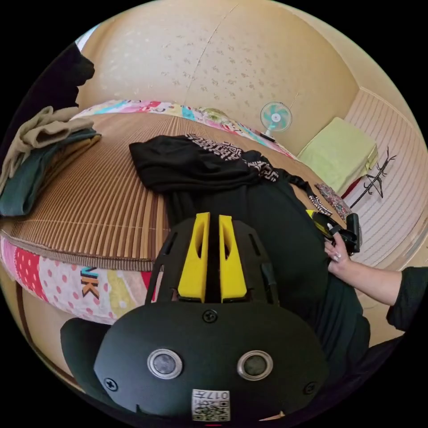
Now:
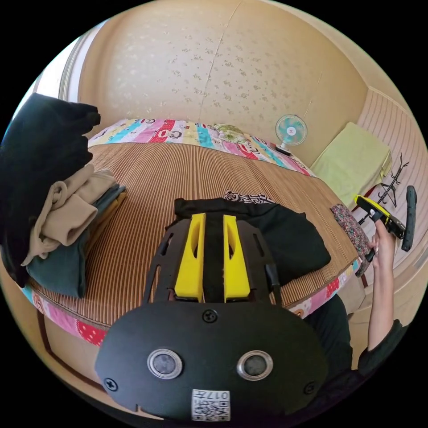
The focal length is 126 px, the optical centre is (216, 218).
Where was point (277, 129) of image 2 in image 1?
[262, 116]
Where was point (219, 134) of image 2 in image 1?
[203, 114]
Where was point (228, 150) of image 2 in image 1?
[210, 125]
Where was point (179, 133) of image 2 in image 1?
[163, 109]
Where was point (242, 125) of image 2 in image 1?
[228, 110]
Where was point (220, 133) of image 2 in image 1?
[205, 114]
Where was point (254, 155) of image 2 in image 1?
[237, 133]
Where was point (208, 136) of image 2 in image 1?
[192, 114]
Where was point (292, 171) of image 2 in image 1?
[275, 151]
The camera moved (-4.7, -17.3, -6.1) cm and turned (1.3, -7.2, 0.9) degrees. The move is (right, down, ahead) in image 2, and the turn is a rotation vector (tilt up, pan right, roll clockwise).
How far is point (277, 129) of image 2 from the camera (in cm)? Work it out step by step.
In image 1: (262, 116)
Lens distortion: too large to triangulate
Depth by eye ≈ 124.6 cm
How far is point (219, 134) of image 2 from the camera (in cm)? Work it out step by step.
In image 1: (203, 114)
Lens distortion: too large to triangulate
Depth by eye ≈ 113.3 cm
